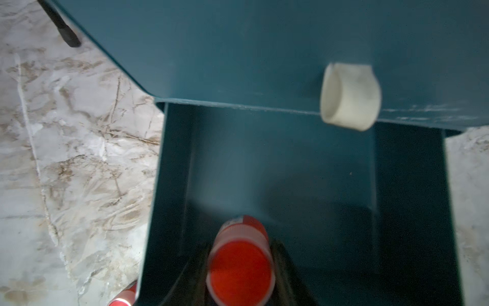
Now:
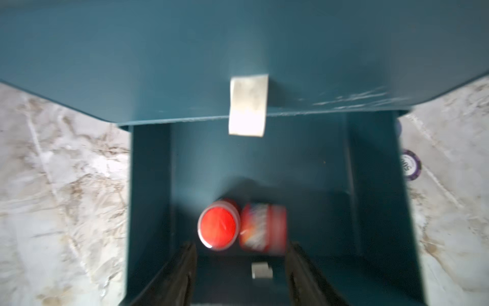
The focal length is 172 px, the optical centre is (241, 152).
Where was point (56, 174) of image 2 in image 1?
[43, 150]
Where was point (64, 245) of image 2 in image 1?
[42, 232]
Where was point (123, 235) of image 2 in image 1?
[114, 227]
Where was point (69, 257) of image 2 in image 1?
[46, 246]
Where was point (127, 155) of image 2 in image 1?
[130, 140]
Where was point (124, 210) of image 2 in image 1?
[118, 200]
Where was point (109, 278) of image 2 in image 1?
[92, 274]
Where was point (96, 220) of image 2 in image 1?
[85, 207]
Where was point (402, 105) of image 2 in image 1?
[459, 125]
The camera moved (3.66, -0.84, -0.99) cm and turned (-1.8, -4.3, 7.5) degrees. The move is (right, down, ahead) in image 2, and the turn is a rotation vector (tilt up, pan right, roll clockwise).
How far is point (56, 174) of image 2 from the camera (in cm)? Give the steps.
Match in image 1: (43, 150)
Lens distortion: small
Corrected for the turn = (43, 150) rotated by (1.8, 4.3, -7.5) degrees = (72, 168)
Parallax in x = 72 - 56 = 16 px
Pixels from centre = 72 - 241 = -169 px
Depth = (focal length × move right - pixels from centre × move ahead) / parallax = (172 × 3.66 - (-169) × (-0.99)) / 16 = (629.52 - 167.31) / 16 = 462.21 / 16 = 28.9 cm
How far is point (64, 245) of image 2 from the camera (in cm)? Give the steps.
Match in image 1: (42, 232)
Lens distortion: small, but non-square pixels can throw off triangulation
Depth ≈ 26.3 cm
